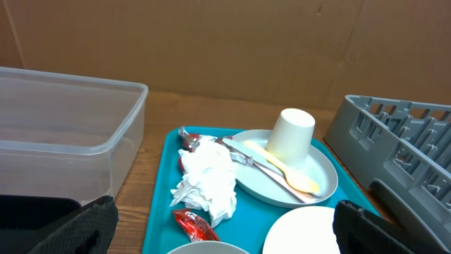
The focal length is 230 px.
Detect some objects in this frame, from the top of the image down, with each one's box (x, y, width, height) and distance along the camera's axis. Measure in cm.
clear plastic bin: [0, 68, 148, 136], 38.9 cm
gray dish rack: [325, 95, 126, 155], 33.5 cm
white plastic cup: [266, 109, 49, 60], 36.6 cm
red candy wrapper: [178, 126, 75, 47], 36.9 cm
blue tray: [142, 127, 236, 127], 28.1 cm
white plate: [233, 130, 105, 78], 39.6 cm
knife: [223, 138, 93, 65], 36.3 cm
crumpled white tissue: [170, 140, 67, 88], 27.9 cm
yellow spoon: [244, 140, 78, 56], 34.3 cm
white plate: [263, 206, 77, 48], 27.9 cm
red candy wrapper: [172, 208, 48, 34], 25.7 cm

